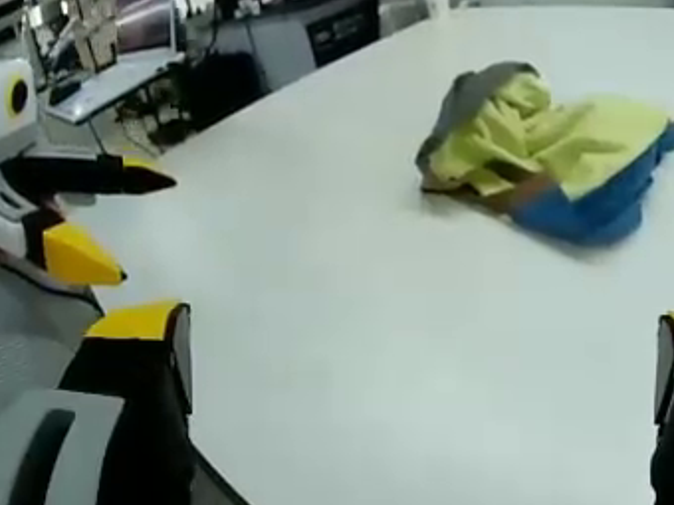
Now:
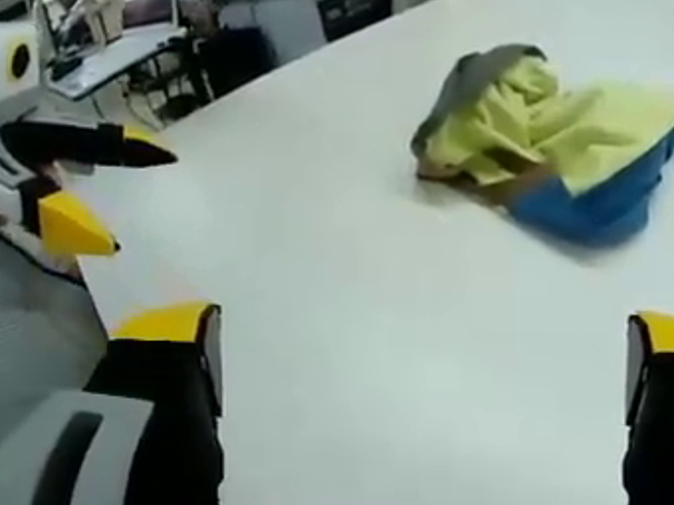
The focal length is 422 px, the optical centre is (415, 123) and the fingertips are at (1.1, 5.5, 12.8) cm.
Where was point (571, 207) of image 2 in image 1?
[570, 213]
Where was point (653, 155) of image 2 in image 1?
[643, 161]
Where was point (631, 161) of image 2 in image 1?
[623, 167]
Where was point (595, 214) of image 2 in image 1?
[591, 217]
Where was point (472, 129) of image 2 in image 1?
[472, 144]
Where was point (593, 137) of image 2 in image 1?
[586, 146]
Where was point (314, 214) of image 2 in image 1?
[321, 231]
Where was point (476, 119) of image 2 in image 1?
[475, 134]
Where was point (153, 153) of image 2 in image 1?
[154, 179]
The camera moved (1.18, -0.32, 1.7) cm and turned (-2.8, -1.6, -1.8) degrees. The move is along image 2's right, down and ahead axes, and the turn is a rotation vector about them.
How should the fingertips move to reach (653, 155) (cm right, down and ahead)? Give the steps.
Match in image 1: (643, 161)
Lens distortion: too large to triangulate
Depth ≈ 30.6 cm
Right of the camera ≈ 19.5 cm
Down from the camera ≈ 2.6 cm
Offset = (right, down, depth) − fingertips = (19.5, 2.6, 30.6) − (1.1, 5.5, 12.8) = (18.4, -2.9, 17.8) cm
Would closing now pinch that exact spot? no
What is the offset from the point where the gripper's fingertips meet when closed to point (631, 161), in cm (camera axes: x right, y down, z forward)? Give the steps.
Match in image 1: (623, 167)
Lens distortion: too large to triangulate
Depth ≈ 30.7 cm
Right of the camera ≈ 17.4 cm
Down from the camera ≈ 3.1 cm
Offset = (right, down, depth) − fingertips = (17.4, 3.1, 30.7) − (1.1, 5.5, 12.8) = (16.3, -2.4, 17.9) cm
Would closing now pinch that exact spot? no
